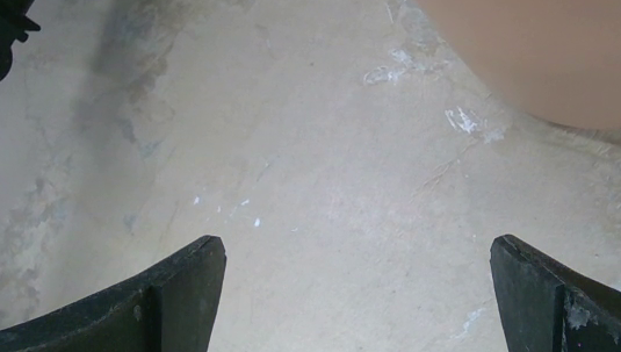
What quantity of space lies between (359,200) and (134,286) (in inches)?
10.80

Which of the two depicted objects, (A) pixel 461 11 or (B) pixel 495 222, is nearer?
(A) pixel 461 11

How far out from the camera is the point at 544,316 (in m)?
0.101

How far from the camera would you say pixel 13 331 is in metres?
0.084

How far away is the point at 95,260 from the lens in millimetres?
511

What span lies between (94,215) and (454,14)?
0.446m

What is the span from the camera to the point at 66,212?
0.551 m

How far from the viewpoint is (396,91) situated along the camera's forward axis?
0.373m

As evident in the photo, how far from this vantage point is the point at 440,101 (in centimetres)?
35.3

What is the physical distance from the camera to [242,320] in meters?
0.406

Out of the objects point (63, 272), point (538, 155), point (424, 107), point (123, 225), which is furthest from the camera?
point (63, 272)

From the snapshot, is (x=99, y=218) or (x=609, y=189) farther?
(x=99, y=218)

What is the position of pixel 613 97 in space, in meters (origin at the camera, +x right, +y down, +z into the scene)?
(0.138, -0.036, 0.215)

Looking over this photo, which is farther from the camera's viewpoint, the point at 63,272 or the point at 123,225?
the point at 63,272

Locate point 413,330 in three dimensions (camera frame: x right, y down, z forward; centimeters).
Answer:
(7.0, 10.4, 33.1)

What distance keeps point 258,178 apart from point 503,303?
0.309 meters

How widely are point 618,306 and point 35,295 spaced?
0.586 meters

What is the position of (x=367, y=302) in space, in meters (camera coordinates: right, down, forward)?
(0.041, 0.090, 0.352)

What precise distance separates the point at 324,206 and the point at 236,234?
0.086 m

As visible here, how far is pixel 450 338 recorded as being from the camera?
1.039 ft

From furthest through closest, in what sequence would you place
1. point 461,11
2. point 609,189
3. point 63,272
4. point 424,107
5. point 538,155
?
point 63,272, point 424,107, point 538,155, point 609,189, point 461,11

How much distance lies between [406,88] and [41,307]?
43.8 cm

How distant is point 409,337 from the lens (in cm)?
33.1
